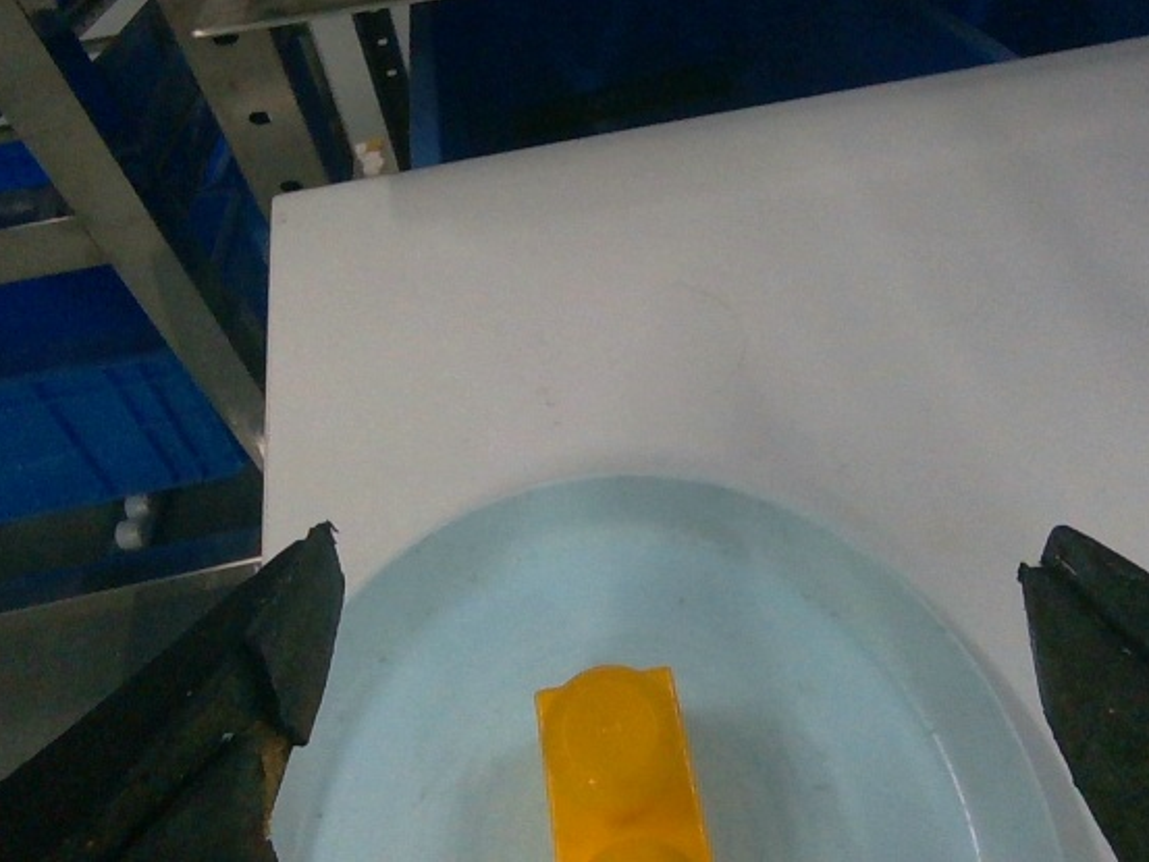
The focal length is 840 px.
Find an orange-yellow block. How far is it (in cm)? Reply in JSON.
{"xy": [624, 769], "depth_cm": 15.1}
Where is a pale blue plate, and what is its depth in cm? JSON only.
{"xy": [838, 593], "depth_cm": 21.9}
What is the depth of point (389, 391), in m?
0.287
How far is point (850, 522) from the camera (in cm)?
24.4
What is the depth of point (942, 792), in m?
0.193
